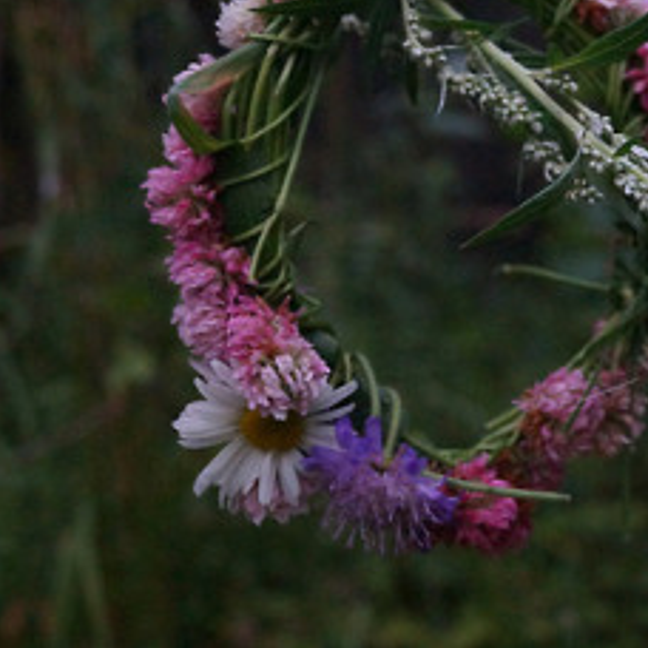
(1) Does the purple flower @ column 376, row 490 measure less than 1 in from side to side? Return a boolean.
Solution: False
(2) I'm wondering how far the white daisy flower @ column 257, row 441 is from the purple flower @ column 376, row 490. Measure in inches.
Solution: 1.3 in
